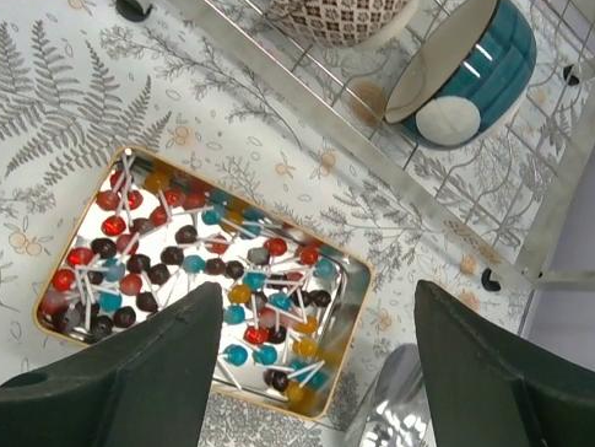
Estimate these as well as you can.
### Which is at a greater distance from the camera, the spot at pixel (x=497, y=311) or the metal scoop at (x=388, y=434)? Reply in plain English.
The spot at pixel (x=497, y=311), by depth.

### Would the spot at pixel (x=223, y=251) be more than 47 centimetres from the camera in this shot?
no

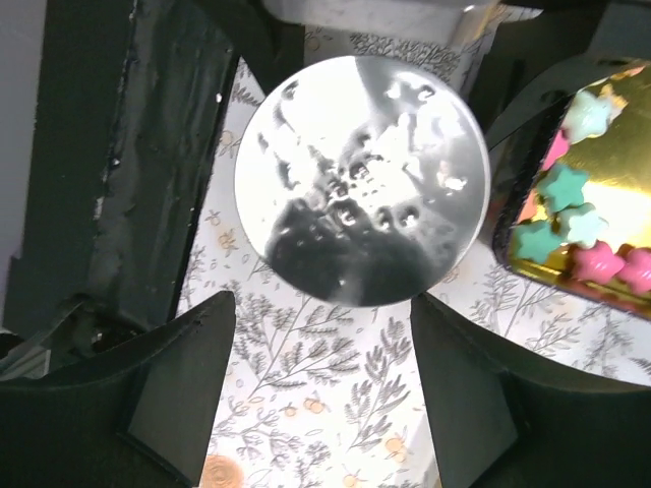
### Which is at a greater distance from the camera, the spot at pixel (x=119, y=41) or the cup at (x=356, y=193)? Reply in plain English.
The spot at pixel (x=119, y=41), by depth.

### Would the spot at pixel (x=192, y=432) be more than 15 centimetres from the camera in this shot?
no

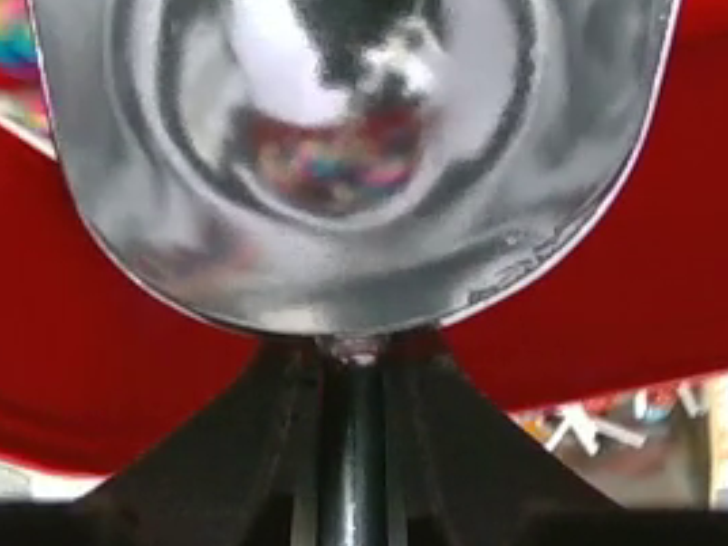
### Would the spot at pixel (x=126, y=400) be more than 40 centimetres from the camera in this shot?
no

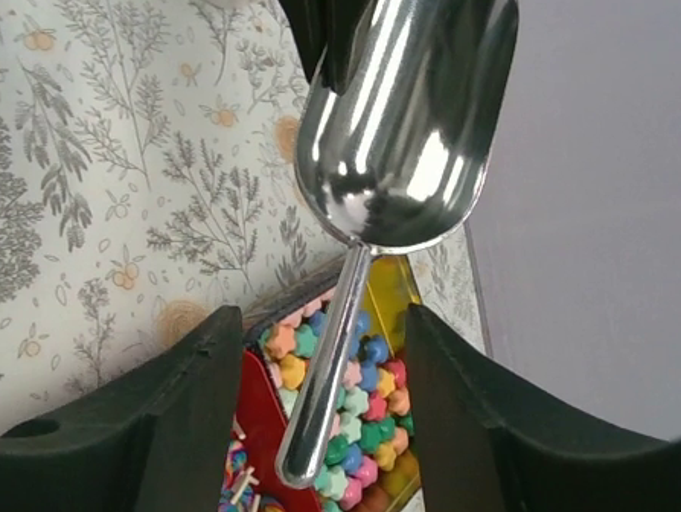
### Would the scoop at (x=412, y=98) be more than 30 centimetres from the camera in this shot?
no

